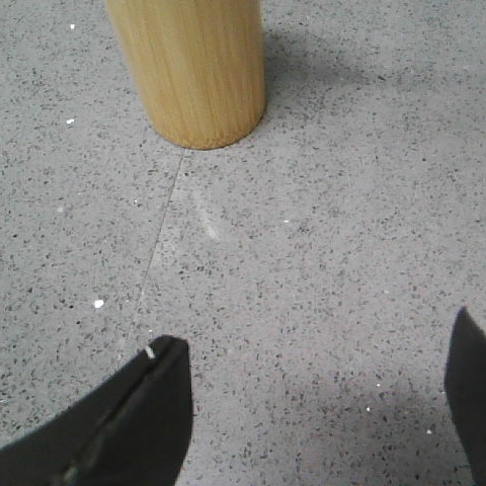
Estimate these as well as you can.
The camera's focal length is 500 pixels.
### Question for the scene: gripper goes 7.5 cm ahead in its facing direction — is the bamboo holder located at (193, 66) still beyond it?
Yep

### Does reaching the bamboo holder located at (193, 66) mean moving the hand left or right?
Left

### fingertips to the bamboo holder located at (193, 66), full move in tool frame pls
Left by 6.3 cm, up by 6.0 cm and forward by 17.7 cm

